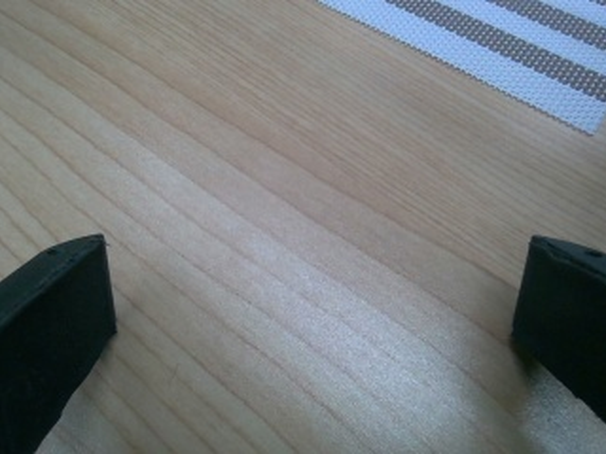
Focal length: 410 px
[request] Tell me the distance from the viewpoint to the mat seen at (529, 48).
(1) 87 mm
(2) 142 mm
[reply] 2
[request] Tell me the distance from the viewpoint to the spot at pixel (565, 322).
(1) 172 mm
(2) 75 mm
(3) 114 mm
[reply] 2
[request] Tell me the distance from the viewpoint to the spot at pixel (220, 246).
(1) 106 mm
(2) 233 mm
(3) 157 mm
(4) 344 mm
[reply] 1
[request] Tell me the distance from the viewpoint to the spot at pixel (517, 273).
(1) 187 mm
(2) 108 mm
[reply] 2
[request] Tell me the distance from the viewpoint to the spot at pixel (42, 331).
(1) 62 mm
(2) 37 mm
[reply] 1
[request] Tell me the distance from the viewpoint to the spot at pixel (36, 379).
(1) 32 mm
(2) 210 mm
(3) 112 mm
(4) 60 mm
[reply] 4
